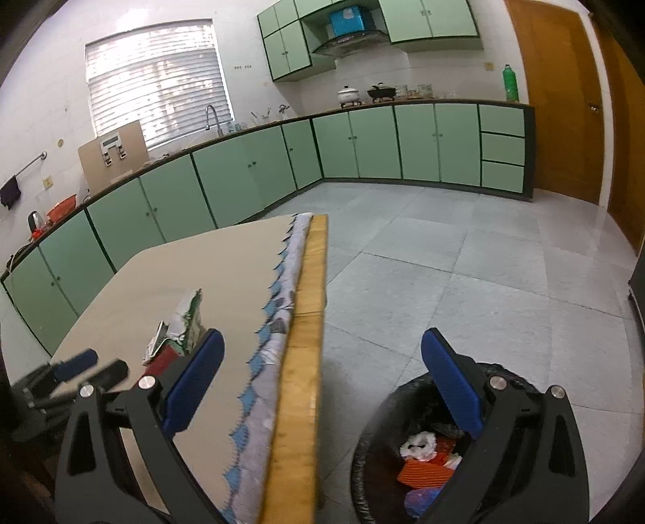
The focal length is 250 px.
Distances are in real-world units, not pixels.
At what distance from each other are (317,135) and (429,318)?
86.32 inches

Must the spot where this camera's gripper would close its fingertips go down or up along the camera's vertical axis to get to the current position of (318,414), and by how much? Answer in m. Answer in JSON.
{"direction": "down", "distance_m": 0.084}

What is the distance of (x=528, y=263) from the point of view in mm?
892

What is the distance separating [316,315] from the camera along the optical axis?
0.266 meters

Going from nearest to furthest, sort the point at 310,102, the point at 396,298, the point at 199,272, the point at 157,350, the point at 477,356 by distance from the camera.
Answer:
1. the point at 157,350
2. the point at 199,272
3. the point at 477,356
4. the point at 396,298
5. the point at 310,102

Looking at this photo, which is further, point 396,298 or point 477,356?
point 396,298

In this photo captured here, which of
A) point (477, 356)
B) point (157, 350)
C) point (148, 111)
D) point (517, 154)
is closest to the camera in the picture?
point (157, 350)

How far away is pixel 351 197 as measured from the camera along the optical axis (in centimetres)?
203.3

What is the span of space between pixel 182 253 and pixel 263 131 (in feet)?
5.995

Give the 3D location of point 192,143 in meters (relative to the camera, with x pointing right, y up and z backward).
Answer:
(-1.202, 1.107, -1.834)

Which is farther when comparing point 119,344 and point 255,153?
point 255,153

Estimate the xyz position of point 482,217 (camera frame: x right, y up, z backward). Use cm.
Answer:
(100.8, 29.8, -132.5)

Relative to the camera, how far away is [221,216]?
70.74 inches

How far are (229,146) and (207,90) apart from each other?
0.902m

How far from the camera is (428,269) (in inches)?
41.06

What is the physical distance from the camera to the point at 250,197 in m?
1.958

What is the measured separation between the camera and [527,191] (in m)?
1.354

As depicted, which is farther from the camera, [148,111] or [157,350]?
[148,111]

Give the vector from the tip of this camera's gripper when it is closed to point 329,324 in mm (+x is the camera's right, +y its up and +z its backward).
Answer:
(17, -188, -776)

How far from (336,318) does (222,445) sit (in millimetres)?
798

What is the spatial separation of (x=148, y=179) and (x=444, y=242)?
1.869 metres

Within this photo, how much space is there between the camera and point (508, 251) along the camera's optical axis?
996mm

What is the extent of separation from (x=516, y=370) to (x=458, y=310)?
0.329 m

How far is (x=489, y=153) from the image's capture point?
1423mm

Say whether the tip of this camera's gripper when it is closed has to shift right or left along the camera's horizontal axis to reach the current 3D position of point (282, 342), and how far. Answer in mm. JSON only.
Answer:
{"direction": "left", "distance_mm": 41}

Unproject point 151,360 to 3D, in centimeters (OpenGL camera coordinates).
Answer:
(-19.0, -10.6, -20.7)

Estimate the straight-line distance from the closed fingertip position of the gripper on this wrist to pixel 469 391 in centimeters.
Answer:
8.1
